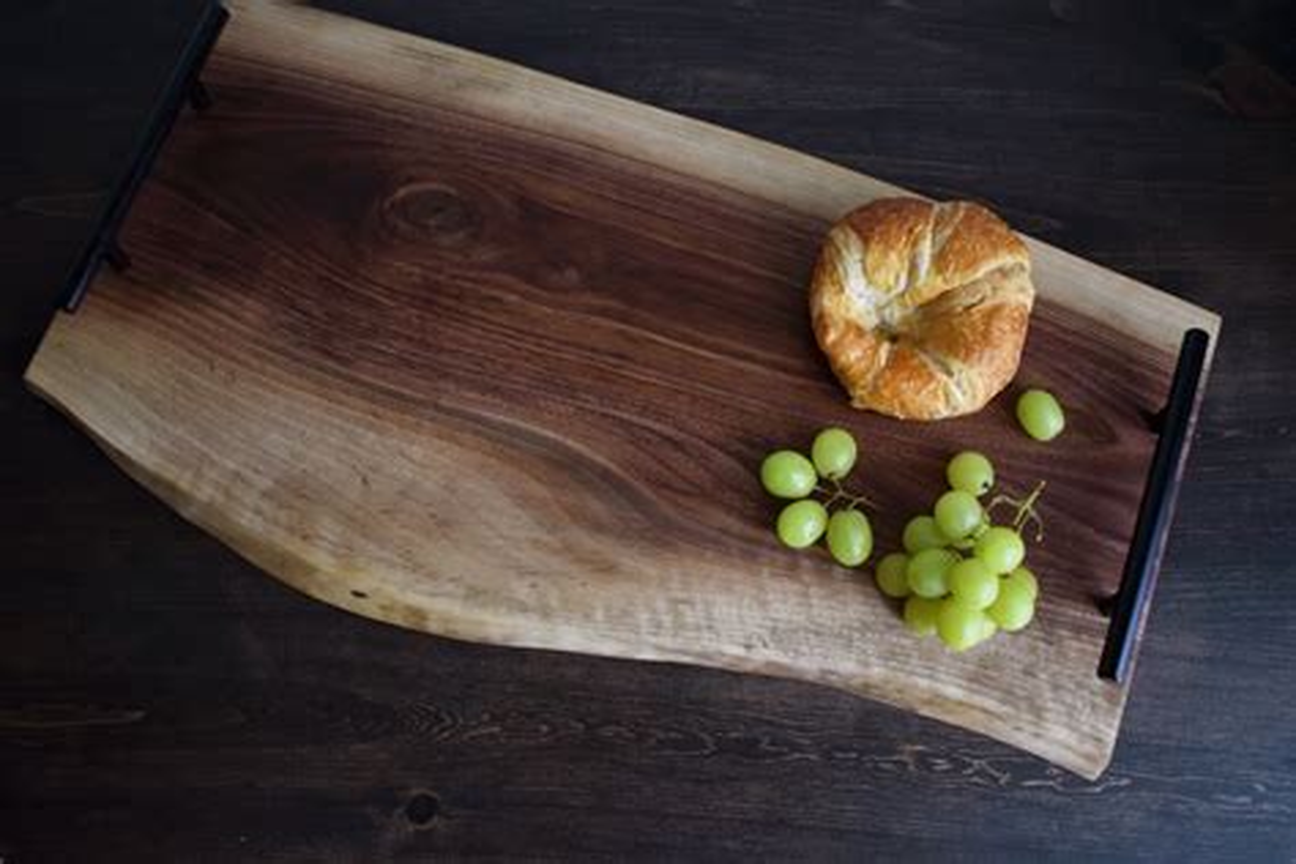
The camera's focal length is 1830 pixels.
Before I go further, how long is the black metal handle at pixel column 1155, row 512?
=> 186 mm
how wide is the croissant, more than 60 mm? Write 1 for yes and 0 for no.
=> 1
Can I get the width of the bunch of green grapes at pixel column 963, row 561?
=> 81 mm
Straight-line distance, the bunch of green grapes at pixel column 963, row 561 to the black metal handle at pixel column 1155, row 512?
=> 107 mm
